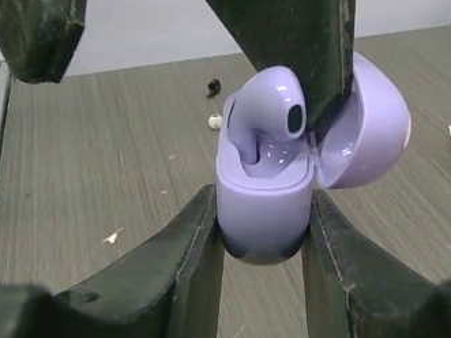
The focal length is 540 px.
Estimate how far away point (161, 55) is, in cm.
77.5
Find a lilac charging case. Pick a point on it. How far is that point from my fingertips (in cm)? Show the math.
Where the fingertips would meet: at (262, 198), depth ≈ 14.9 cm
Lilac charging case: at (265, 196), depth ≈ 10.4 cm
Forward = object depth − fingertip depth = 10.4 − 14.9 = -4.5 cm
Right of the fingertips ≈ 0.1 cm
Down from the fingertips ≈ -0.6 cm
Straight-line distance = √(forward² + right² + down²) = √((-4.5)² + 0.1² + (-0.6)²) = 4.5 cm
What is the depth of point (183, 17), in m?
0.754
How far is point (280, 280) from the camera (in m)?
0.412
